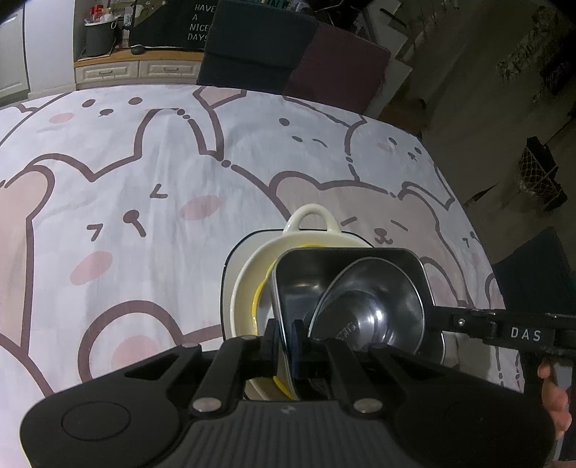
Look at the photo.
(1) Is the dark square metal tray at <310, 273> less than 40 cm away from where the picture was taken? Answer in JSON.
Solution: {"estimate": true}
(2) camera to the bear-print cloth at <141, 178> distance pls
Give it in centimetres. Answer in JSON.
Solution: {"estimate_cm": 29.8}
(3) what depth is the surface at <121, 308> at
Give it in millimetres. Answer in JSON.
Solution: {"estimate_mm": 214}
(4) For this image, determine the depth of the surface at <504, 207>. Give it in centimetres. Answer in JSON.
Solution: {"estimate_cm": 186.9}
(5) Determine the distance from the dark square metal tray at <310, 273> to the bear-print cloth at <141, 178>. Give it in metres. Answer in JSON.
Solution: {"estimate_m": 0.244}
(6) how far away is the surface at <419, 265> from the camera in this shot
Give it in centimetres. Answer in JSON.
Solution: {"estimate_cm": 20.3}
